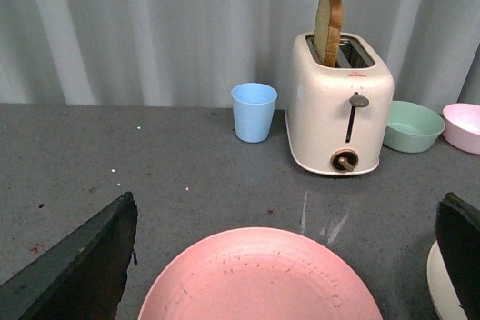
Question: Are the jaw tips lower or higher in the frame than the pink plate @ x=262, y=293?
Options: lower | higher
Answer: higher

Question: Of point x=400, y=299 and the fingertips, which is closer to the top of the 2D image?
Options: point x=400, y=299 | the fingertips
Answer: the fingertips

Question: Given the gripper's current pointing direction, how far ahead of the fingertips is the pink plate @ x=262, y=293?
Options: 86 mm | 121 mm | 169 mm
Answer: 169 mm

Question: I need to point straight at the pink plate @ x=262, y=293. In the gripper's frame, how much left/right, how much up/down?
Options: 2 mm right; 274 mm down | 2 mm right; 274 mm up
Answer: 2 mm right; 274 mm down

